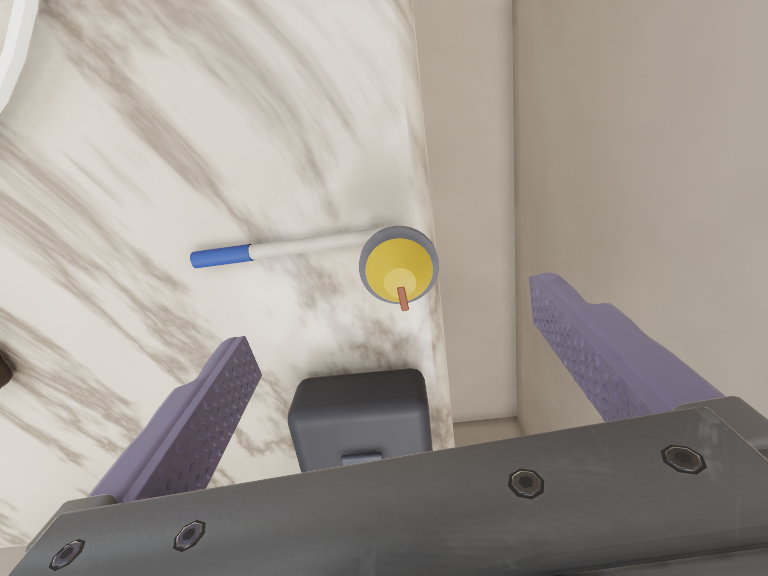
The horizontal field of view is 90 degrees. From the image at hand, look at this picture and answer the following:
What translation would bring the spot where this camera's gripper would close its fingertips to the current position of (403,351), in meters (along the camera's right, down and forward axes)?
(0.014, 0.033, 0.146)

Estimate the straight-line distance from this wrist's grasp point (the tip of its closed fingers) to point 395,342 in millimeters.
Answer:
145

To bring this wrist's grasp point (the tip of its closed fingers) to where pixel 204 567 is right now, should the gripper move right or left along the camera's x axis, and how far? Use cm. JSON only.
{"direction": "left", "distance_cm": 2.6}

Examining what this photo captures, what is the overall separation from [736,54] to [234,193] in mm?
423

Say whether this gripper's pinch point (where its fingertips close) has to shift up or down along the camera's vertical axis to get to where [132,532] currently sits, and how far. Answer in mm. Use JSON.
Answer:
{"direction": "down", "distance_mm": 23}

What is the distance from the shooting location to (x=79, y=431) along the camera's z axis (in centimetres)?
33.3

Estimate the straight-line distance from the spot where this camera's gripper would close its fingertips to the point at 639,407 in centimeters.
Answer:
8.9

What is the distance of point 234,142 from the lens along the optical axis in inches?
9.42

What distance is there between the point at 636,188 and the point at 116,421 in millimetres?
613

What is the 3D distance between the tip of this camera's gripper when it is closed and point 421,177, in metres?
0.131

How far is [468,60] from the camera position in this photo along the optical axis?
88.0 centimetres

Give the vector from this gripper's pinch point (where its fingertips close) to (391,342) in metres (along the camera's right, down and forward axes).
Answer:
(0.004, 0.026, 0.143)

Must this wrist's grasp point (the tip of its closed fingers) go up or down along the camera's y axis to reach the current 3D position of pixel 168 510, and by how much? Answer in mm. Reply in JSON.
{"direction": "down", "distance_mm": 21}

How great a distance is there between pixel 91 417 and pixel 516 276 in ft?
3.207

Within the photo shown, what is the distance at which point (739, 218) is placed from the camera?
0.343m

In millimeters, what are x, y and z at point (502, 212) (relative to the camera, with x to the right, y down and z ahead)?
(311, -198, 1016)

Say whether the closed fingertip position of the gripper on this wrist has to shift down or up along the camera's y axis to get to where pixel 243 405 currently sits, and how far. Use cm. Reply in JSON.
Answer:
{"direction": "down", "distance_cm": 2.7}

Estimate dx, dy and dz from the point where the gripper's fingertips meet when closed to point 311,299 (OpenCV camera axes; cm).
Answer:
(-5.4, -0.8, 12.9)

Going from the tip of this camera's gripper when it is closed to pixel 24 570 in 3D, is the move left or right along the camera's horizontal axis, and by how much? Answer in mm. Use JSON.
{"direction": "left", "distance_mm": 57}

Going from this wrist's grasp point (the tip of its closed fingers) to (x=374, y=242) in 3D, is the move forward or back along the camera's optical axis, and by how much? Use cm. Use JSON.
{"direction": "forward", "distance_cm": 5.3}
